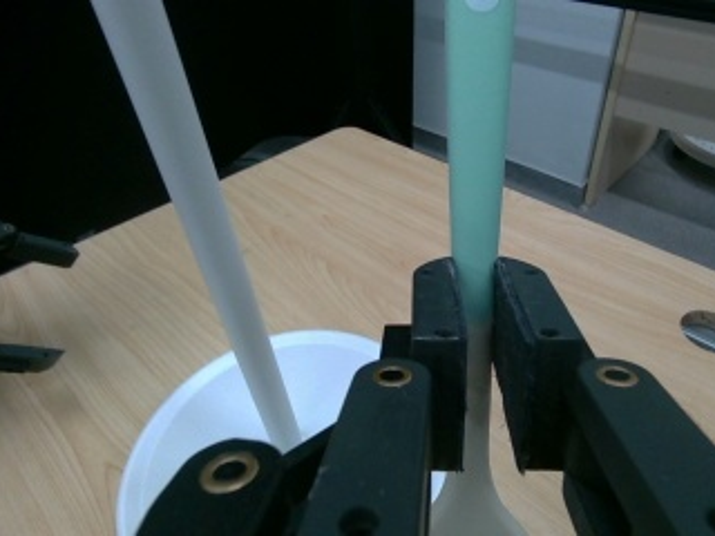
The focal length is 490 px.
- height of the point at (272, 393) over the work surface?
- Around 8.3 cm.
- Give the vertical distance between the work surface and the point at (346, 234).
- Around 0.0 cm.
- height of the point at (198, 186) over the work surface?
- Around 21.6 cm.
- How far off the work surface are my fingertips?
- Around 23.0 cm.
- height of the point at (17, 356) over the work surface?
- Around 5.8 cm.
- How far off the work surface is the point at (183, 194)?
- Around 21.4 cm.
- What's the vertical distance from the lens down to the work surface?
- Around 30.7 cm.
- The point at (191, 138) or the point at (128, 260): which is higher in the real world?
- The point at (191, 138).
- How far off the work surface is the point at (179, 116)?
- Around 24.3 cm.
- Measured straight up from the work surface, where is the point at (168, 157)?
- Around 22.9 cm.
